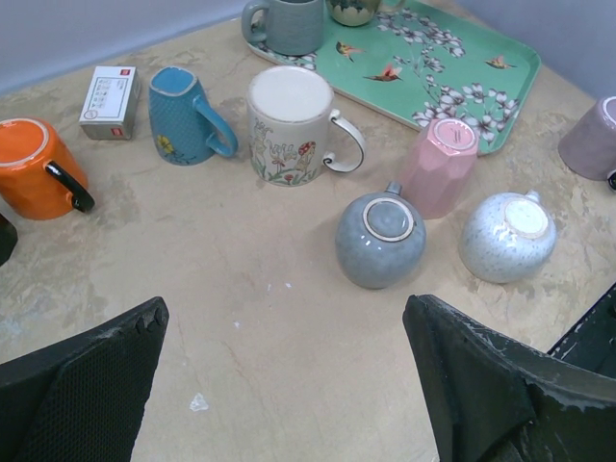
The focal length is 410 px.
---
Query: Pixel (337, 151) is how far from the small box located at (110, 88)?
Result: 31.7 cm
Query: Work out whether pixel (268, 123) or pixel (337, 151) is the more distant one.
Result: Pixel (337, 151)
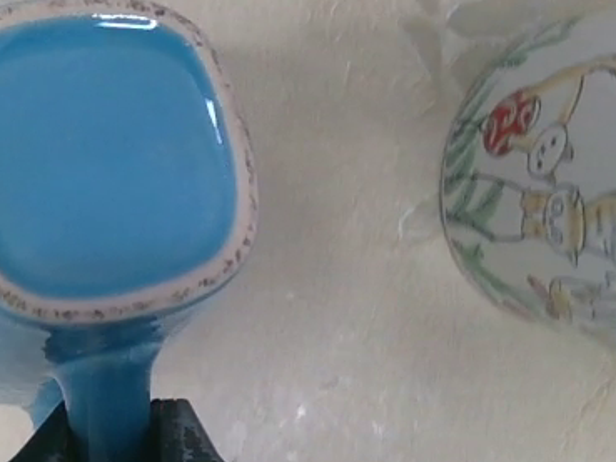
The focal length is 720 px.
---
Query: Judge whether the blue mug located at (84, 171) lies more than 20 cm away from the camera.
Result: No
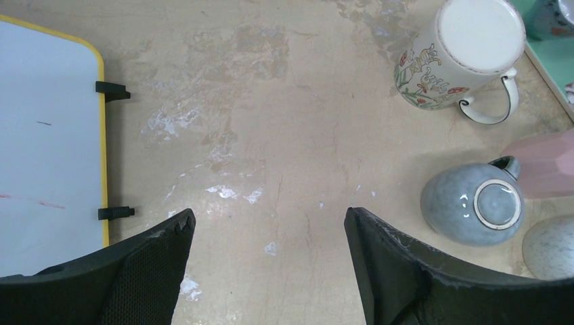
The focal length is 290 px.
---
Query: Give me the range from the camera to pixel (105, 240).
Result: 33.3 cm
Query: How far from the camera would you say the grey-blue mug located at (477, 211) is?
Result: 30.2 cm
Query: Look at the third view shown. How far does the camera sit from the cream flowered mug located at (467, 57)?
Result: 30.2 cm
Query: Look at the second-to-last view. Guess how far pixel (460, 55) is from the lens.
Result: 24.3 cm
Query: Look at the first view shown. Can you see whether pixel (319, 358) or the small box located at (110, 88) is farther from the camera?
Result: The small box located at (110, 88)
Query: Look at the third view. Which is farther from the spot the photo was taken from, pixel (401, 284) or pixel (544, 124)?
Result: Pixel (544, 124)
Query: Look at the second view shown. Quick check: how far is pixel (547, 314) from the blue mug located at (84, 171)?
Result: 15.7 cm
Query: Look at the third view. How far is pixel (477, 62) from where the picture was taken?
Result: 30.2 cm
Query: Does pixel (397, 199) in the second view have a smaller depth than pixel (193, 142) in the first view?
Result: Yes
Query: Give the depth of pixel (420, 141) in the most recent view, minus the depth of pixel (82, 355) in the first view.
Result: 30.5 cm
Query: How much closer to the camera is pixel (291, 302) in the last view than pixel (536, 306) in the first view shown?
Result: 11.5 cm
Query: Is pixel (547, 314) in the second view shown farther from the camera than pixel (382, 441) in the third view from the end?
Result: No
